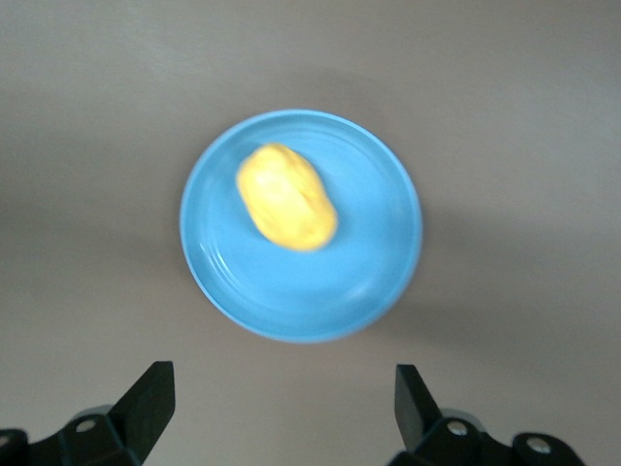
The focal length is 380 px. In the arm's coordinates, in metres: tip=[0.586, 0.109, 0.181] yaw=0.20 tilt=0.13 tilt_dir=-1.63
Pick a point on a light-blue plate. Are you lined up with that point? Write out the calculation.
Light-blue plate: at (322, 295)
Going straight down, the gripper lands at: (305, 254)
Offset right in the image: about 0.015 m
Offset up in the image: about -0.040 m
Image right, in the arm's axes = (cos(yaw), sin(yaw)) = (cos(0.20), sin(0.20)) = (0.980, 0.199)
Image up, in the arm's axes = (-sin(yaw), cos(yaw)) = (-0.199, 0.980)
Move = offset right * image right + offset up * image up = 0.015 * (0.980, 0.199) + (-0.040) * (-0.199, 0.980) = (0.023, -0.036) m
Goal = tip + move = (0.586, 0.109) + (0.023, -0.036) = (0.609, 0.073) m
Distance to move = sqrt(0.023^2 + (-0.036)^2) = 0.043 m
Lined up (within 0.02 m)? 0.043 >= 0.02, so no
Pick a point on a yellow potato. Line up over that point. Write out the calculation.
Yellow potato: at (289, 208)
Going straight down, the gripper lands at: (305, 254)
Offset right in the image: about -0.009 m
Offset up in the image: about 0.049 m
Image right, in the arm's axes = (cos(yaw), sin(yaw)) = (cos(0.20), sin(0.20)) = (0.980, 0.199)
Image up, in the arm's axes = (-sin(yaw), cos(yaw)) = (-0.199, 0.980)
Move = offset right * image right + offset up * image up = -0.009 * (0.980, 0.199) + 0.049 * (-0.199, 0.980) = (-0.019, 0.046) m
Goal = tip + move = (0.586, 0.109) + (-0.019, 0.046) = (0.567, 0.155) m
Distance to move = sqrt((-0.019)^2 + 0.046^2) = 0.050 m
Already lined up (within 0.02 m)? 0.050 >= 0.02, so no
